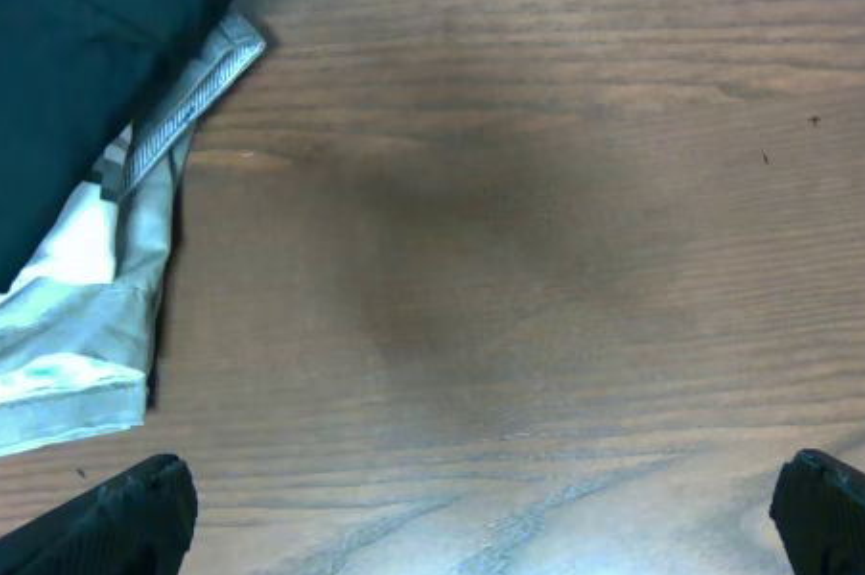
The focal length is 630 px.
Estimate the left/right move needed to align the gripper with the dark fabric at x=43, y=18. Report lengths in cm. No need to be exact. Left: 18 centimetres
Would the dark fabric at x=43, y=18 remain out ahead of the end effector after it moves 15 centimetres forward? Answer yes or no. Yes
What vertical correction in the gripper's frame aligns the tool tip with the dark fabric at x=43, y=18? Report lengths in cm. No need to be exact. Up: 5 centimetres
